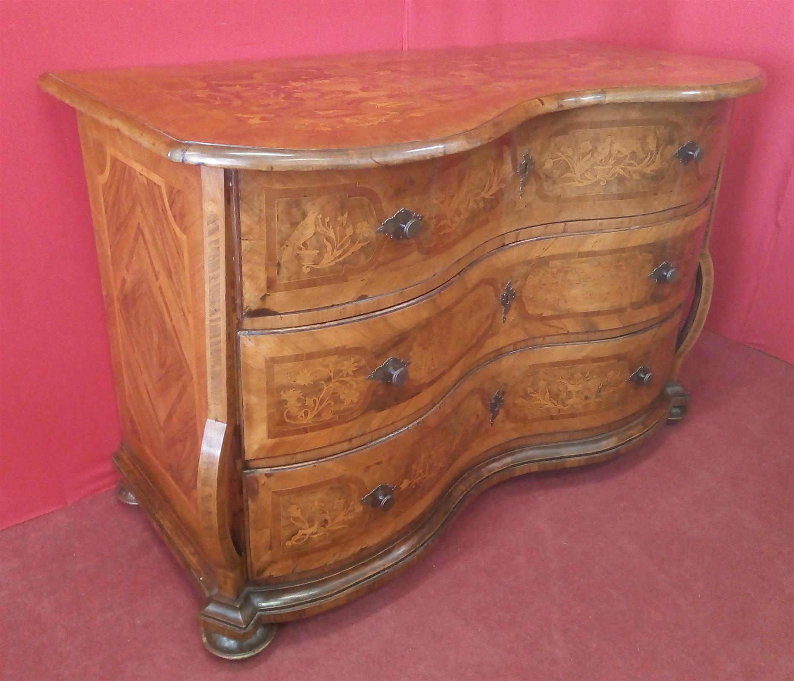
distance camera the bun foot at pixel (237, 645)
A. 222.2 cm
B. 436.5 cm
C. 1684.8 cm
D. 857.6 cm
A
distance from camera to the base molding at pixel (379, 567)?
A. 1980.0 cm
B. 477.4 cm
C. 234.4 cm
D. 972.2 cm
C
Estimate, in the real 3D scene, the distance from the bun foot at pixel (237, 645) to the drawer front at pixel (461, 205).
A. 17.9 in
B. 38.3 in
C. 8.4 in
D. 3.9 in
B
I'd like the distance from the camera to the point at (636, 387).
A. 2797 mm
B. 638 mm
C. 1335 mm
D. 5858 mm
A
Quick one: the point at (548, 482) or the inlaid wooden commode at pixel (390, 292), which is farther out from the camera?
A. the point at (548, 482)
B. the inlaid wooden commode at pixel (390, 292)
A
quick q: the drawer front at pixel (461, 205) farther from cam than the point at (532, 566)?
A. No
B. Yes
A
